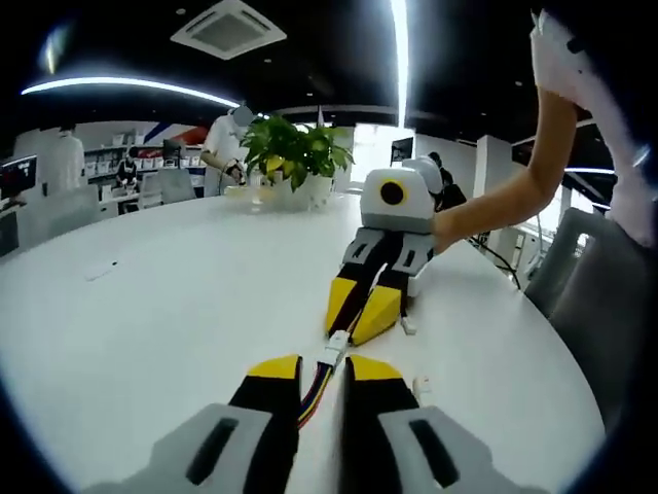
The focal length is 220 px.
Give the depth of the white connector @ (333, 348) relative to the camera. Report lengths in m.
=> approximately 0.127 meters
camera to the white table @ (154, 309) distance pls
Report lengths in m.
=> approximately 0.145 meters
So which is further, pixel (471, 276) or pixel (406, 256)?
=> pixel (471, 276)
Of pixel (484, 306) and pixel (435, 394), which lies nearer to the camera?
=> pixel (435, 394)
